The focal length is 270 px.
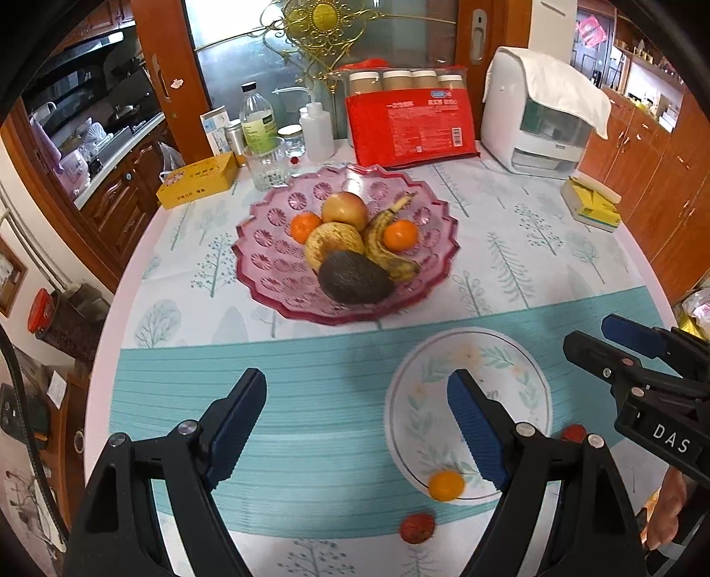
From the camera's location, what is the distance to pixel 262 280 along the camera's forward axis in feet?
0.98

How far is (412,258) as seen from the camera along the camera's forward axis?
1.119ft

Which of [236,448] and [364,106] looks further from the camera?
[364,106]

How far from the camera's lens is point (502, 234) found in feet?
1.29

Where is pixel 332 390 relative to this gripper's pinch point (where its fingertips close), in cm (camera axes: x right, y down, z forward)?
(-2.2, 6.1, 15.2)

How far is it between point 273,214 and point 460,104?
1.443 feet

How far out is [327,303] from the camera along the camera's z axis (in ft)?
0.97

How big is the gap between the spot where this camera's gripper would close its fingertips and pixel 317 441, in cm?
16.8

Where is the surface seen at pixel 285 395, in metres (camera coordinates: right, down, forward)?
(-0.074, 0.104, 0.281)

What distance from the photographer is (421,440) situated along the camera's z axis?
247 millimetres

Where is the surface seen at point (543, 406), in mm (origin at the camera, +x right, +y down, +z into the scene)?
(225, 125, 248)

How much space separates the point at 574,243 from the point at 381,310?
1.394 feet

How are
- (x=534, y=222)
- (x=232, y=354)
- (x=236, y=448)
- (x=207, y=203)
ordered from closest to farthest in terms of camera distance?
(x=236, y=448), (x=232, y=354), (x=534, y=222), (x=207, y=203)

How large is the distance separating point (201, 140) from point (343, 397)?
27.36 inches

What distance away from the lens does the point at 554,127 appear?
375 millimetres

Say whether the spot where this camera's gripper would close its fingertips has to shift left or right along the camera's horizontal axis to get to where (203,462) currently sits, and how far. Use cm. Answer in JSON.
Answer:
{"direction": "left", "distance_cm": 4.3}

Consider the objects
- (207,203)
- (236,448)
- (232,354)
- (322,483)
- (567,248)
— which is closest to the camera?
(236,448)

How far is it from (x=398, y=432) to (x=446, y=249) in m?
0.20

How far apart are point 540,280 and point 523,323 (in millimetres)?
90

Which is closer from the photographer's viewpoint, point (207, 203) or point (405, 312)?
point (405, 312)

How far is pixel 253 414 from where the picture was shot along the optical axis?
0.10 metres

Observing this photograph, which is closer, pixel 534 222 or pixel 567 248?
pixel 567 248

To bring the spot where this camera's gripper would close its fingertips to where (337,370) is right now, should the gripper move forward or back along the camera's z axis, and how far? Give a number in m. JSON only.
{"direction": "forward", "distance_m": 0.163}

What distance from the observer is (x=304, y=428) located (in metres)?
0.26

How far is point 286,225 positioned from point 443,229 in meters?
0.22

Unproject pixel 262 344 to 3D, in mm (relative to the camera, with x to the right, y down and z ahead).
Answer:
(-110, 53, 315)

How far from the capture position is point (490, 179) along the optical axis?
480 mm
